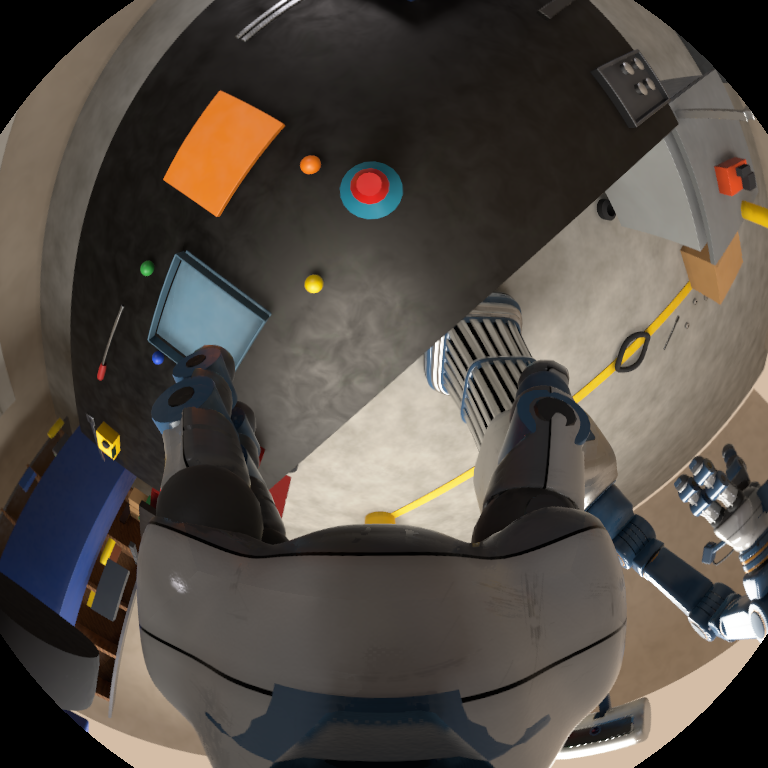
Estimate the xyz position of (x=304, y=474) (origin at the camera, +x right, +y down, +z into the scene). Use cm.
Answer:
(-64.2, 73.1, 208.6)

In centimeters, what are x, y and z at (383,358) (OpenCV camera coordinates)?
(-0.1, -4.9, 52.9)

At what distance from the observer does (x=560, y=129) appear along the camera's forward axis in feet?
0.845

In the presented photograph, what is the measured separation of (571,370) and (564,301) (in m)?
0.513

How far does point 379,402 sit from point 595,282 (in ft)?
4.928

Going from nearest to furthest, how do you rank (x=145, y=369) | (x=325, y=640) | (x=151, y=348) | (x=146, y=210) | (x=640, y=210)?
(x=325, y=640) → (x=146, y=210) → (x=151, y=348) → (x=145, y=369) → (x=640, y=210)

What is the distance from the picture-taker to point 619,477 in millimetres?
2470

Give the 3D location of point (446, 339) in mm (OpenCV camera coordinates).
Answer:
(270, -192, 1161)

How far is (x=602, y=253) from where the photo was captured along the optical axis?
3.551 feet

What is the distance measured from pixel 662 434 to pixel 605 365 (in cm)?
200.0

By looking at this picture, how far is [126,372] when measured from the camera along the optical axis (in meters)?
0.530

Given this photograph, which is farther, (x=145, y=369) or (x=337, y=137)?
(x=145, y=369)

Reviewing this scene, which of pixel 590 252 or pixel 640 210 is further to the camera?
pixel 590 252

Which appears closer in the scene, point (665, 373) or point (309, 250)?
point (309, 250)

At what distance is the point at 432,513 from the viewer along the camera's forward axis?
8.169 ft

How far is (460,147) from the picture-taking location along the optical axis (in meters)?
0.306

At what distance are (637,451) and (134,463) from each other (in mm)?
4254

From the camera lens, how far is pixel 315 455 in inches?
76.53

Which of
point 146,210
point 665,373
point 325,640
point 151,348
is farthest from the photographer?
point 665,373

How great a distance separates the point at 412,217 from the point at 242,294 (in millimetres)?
324

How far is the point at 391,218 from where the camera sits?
14.97 inches

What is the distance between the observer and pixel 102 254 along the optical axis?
0.343 meters
